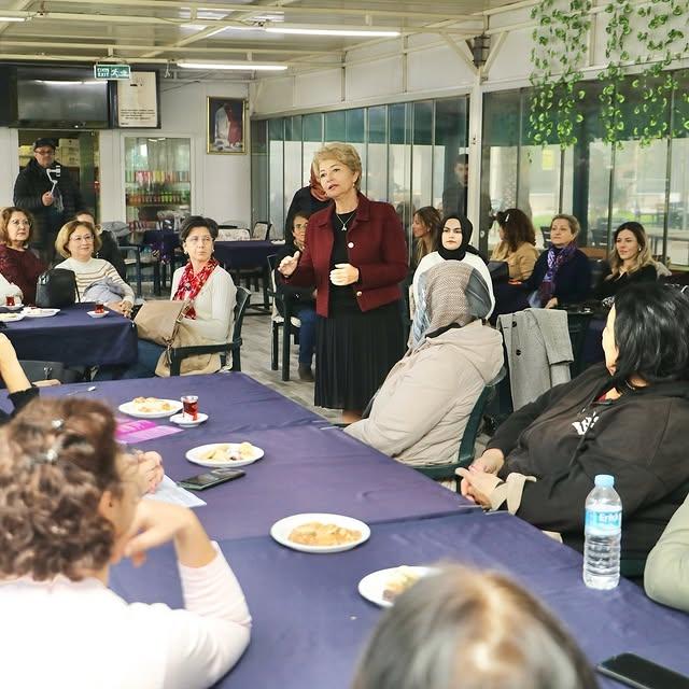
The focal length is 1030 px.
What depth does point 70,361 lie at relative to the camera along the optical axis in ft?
19.9

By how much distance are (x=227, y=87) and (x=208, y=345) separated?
12.9 metres

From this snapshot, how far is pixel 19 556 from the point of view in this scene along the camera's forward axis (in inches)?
53.5

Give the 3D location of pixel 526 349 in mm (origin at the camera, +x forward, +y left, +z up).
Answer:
(5602, -988, -26)

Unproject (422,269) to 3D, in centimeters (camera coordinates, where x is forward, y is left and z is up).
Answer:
(715, -54, 52)

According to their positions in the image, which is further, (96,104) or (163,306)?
(96,104)

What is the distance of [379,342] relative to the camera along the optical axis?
17.4 ft

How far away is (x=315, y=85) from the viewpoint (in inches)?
620

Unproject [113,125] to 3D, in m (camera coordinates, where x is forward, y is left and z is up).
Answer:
(16.64, 3.72, 3.53)

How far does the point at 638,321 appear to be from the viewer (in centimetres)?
273

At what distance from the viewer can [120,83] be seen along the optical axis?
16.6 m

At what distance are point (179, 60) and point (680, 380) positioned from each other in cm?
1247

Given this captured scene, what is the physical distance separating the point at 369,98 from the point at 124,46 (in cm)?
331

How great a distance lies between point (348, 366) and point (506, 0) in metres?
6.53

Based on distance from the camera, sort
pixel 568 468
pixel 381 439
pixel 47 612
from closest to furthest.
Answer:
pixel 47 612 < pixel 568 468 < pixel 381 439

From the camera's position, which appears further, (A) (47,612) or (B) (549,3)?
(B) (549,3)

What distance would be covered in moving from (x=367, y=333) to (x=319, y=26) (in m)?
5.94

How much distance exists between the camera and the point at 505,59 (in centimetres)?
1092

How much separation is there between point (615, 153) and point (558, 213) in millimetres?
1146

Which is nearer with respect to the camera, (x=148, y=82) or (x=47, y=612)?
(x=47, y=612)

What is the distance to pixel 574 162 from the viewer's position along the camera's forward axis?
10.1 meters

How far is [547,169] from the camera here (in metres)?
10.6

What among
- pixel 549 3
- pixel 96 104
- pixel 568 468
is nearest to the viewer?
pixel 568 468
